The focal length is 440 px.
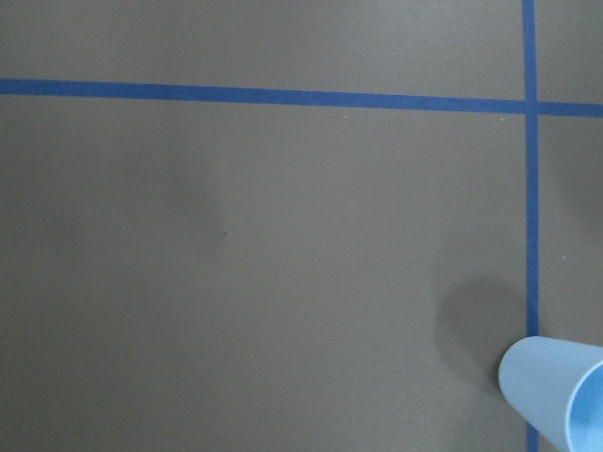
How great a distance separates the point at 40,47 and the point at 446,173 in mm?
287

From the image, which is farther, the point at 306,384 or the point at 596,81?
the point at 596,81

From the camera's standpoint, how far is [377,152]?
1.022 feet

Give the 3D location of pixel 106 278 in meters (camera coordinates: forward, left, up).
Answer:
(0.289, 0.129, -0.033)

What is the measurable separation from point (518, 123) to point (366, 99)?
0.387 feet

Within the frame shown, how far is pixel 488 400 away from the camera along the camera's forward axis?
0.325 m

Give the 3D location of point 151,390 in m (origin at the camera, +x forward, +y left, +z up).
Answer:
(0.294, 0.101, -0.109)

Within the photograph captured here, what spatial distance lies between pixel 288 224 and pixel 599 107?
0.256m

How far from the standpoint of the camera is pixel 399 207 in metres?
0.314

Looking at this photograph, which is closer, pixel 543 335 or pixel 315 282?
pixel 315 282

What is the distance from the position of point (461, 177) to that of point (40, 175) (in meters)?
0.288

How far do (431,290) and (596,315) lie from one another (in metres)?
0.137

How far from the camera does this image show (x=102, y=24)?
286mm

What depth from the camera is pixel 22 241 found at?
282 millimetres

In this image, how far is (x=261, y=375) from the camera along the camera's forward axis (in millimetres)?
303

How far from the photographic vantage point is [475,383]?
1.062ft

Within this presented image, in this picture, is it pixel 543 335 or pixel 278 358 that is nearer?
pixel 278 358

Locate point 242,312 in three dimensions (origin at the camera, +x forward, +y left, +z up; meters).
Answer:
(0.301, 0.041, -0.058)

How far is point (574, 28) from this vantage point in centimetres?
33.0

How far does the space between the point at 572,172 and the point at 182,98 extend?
0.292 m

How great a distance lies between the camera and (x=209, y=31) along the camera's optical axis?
0.967 ft
